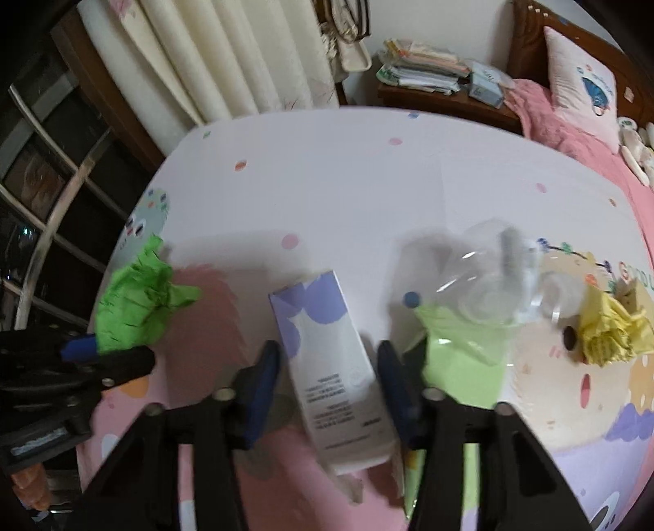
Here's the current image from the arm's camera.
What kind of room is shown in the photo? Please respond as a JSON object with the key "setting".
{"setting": "bedroom"}
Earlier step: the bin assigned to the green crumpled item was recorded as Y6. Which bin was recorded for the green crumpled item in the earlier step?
Bin Y6.
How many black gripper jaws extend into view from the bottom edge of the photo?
Two black gripper jaws extend into view.
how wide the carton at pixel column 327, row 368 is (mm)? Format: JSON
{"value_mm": 35}
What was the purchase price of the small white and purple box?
The photo cannot show its price.
